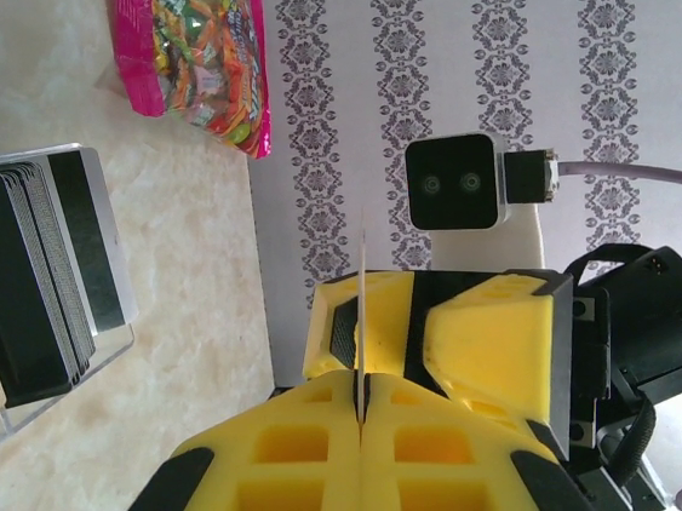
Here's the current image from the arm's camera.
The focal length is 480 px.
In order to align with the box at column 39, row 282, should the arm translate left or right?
left
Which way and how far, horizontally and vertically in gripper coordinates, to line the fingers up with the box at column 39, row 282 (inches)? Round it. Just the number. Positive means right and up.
[-5, -1]
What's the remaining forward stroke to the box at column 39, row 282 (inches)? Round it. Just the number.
3
